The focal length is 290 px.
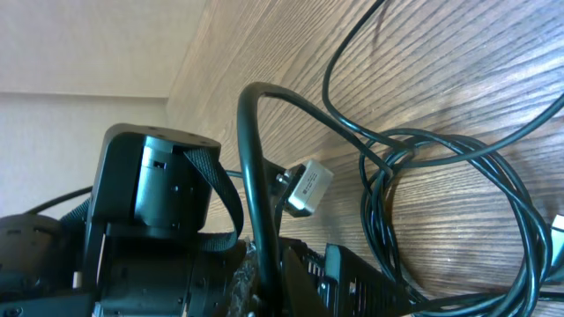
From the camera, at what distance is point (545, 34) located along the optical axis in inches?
6.01

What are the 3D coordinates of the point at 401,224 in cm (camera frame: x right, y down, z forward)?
(10.3, 5.7, 24.0)

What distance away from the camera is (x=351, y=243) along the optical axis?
0.29m

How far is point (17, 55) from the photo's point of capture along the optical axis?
0.59 m

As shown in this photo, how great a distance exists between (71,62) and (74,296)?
0.69 metres

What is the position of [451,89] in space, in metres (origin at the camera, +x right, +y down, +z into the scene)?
(0.119, -0.047, 0.195)

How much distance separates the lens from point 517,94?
0.542 feet

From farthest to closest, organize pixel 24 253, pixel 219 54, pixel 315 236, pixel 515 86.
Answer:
pixel 219 54
pixel 315 236
pixel 515 86
pixel 24 253

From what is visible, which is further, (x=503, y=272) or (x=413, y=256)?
(x=413, y=256)

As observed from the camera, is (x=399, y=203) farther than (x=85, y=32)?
No

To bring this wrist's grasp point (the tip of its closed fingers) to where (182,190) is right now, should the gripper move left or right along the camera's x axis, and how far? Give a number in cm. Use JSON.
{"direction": "left", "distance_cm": 5.6}

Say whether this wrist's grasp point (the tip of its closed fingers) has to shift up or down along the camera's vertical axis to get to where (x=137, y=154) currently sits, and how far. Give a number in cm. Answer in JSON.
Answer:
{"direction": "up", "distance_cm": 3.6}

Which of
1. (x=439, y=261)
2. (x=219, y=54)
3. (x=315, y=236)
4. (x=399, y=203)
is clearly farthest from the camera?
(x=219, y=54)

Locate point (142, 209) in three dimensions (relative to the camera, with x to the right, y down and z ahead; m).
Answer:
(-0.078, 0.030, 0.163)

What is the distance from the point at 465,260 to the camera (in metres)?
0.20

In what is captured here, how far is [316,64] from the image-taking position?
12.17 inches

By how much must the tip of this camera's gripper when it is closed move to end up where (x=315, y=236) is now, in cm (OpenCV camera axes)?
(4.3, 6.0, 24.6)

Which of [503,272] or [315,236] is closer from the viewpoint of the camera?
[503,272]

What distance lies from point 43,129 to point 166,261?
2.734 ft

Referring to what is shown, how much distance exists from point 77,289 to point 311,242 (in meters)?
0.25

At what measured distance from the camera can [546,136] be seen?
15.7 cm

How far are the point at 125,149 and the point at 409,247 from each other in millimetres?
222

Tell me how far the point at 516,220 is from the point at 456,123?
2.73 inches

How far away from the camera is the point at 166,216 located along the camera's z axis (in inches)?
6.49

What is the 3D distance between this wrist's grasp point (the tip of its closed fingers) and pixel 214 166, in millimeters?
88

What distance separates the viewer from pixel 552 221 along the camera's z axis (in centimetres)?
15.8

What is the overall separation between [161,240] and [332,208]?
186 millimetres
